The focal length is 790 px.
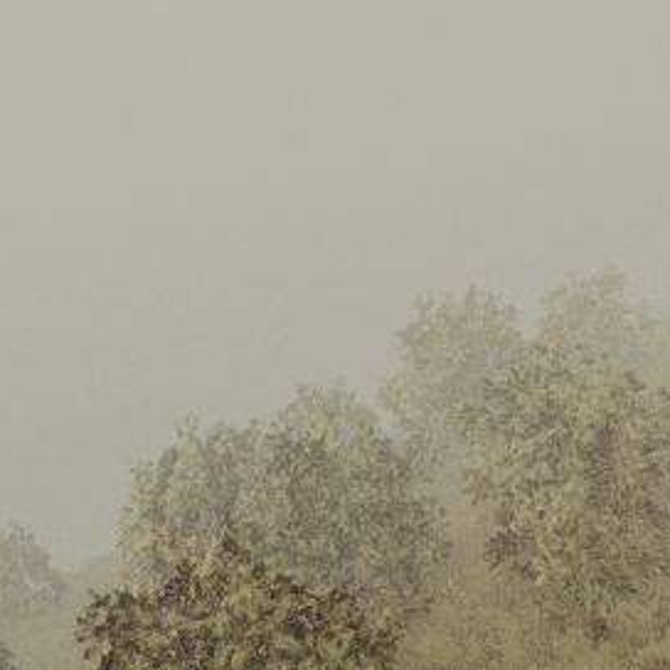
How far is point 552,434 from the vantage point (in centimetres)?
964

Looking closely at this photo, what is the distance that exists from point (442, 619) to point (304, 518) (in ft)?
7.44

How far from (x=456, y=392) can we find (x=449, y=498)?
2.33 meters

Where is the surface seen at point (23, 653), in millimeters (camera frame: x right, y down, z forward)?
(-7249, 7413, 17041)

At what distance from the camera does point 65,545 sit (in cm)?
3471

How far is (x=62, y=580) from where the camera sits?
2043cm

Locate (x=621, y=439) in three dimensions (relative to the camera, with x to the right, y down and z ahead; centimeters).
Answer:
(325, 126, 951)

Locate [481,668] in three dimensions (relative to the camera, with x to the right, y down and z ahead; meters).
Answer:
(1.55, 3.68, 8.62)

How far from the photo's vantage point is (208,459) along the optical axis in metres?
13.4

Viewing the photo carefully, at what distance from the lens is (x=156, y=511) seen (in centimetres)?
1235

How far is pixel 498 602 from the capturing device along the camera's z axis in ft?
34.5
